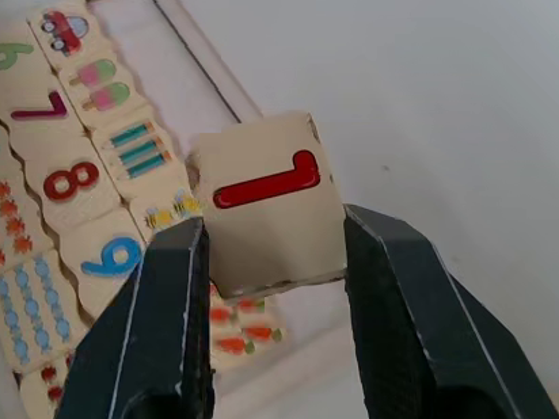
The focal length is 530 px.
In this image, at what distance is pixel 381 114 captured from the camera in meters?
0.23

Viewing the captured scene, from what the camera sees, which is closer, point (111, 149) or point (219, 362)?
point (219, 362)

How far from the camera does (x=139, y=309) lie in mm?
69

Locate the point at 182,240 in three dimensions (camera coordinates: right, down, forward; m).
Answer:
(-0.016, 0.005, 0.087)

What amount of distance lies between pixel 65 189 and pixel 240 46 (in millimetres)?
100

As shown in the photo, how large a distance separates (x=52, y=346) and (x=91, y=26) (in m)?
0.14

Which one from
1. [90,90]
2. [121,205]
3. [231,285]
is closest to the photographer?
[231,285]

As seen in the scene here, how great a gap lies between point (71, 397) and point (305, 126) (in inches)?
2.67

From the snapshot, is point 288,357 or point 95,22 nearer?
point 288,357

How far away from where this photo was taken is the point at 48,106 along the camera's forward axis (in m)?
0.21

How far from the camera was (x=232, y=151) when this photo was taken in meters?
0.10

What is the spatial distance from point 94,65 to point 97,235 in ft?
0.26

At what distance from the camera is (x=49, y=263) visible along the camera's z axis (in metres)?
0.18

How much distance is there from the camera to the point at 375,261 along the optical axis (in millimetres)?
83

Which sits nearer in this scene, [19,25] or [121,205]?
[121,205]

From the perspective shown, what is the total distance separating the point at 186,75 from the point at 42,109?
61 millimetres

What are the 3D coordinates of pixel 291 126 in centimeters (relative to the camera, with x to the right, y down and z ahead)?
(0.2, -1.7, 10.8)

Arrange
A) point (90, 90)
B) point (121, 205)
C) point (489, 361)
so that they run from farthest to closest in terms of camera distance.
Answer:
point (90, 90) > point (121, 205) > point (489, 361)

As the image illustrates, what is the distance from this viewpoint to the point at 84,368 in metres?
0.06

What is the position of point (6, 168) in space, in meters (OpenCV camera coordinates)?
(-0.105, -0.016, 0.195)

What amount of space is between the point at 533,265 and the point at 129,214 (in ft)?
0.48

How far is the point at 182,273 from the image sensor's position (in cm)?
7.7

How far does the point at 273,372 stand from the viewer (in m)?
0.17
